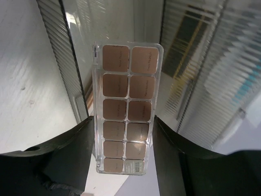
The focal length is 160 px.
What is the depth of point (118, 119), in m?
0.132
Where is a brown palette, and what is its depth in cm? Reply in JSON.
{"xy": [124, 108], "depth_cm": 12.8}
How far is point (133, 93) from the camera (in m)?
0.124
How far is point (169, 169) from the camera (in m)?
0.074
